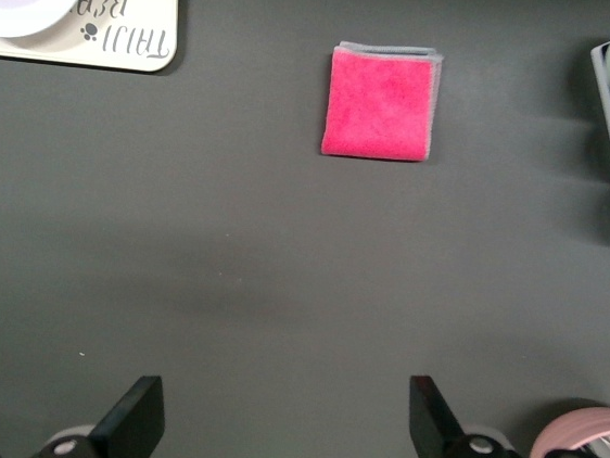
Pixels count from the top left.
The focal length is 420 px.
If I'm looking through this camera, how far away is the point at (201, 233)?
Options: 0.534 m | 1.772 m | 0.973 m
0.534 m
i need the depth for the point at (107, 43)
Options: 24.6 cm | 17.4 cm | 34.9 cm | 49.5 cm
49.5 cm
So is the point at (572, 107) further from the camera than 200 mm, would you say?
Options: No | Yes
Yes
